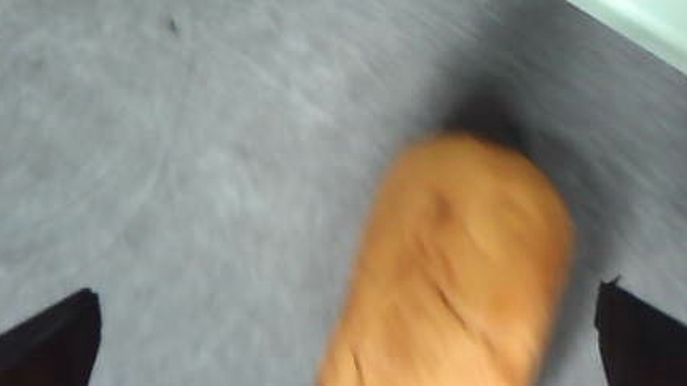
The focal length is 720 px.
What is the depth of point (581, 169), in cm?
19.4
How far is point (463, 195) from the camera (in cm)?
16.2
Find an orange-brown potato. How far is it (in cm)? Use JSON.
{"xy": [439, 338], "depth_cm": 15.6}
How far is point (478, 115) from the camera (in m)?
0.199
